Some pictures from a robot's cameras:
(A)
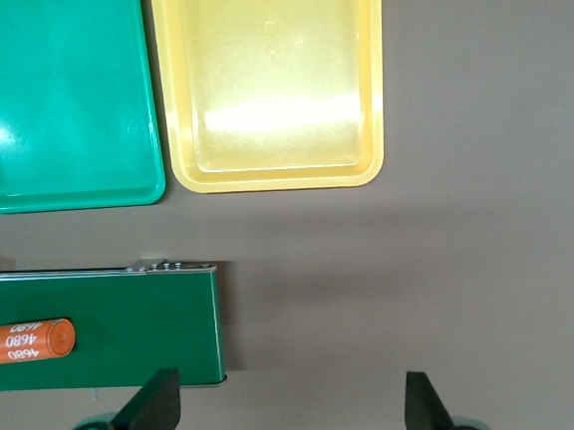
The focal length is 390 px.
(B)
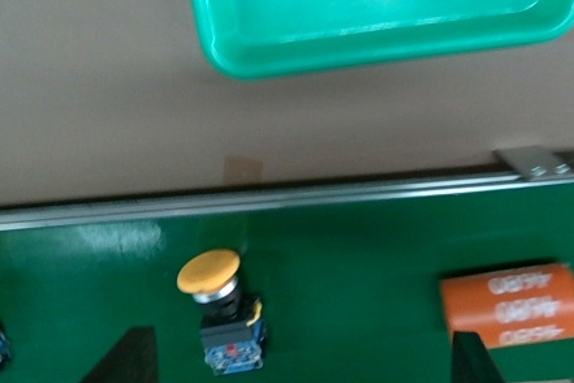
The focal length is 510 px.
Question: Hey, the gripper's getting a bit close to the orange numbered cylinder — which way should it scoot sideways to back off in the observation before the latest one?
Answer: Right

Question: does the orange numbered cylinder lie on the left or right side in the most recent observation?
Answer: Right

